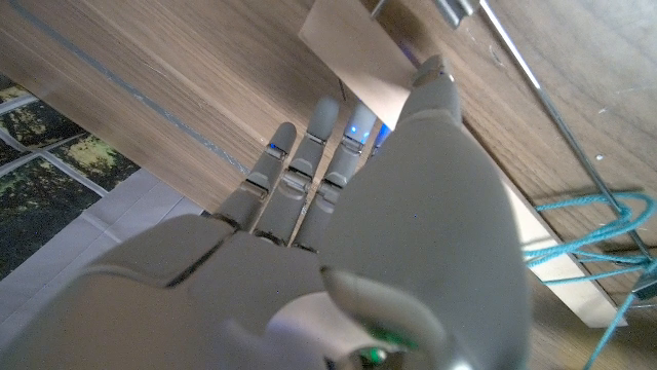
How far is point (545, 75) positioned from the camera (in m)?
0.123

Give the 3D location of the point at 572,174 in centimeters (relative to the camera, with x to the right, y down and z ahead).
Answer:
(16.1, -1.2, 15.3)

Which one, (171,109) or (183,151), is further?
(183,151)

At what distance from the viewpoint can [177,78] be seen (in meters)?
0.246

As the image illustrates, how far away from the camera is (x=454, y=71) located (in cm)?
13.9

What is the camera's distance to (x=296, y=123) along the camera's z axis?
22.2 cm

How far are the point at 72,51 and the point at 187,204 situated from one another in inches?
11.21

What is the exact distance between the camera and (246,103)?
229 millimetres

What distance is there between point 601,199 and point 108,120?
0.629m

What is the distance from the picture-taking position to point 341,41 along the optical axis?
0.395ft

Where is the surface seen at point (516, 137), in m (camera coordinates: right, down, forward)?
(0.122, -0.034, 0.151)

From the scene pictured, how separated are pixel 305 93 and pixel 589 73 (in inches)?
6.81

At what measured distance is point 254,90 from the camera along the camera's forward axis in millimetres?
214

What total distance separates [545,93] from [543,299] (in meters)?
0.236

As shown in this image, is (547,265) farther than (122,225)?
No

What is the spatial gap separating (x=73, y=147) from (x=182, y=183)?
0.218 metres

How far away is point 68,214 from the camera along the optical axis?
1.344 ft

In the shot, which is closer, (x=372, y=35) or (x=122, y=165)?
(x=372, y=35)

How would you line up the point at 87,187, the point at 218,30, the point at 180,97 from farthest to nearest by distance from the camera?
the point at 87,187 > the point at 180,97 > the point at 218,30

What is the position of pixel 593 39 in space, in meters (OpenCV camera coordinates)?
(0.123, -0.067, 0.107)

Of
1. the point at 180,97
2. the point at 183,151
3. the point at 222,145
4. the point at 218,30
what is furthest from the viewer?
the point at 183,151

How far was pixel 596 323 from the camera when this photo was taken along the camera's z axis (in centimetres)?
23.9

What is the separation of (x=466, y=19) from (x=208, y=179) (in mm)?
397
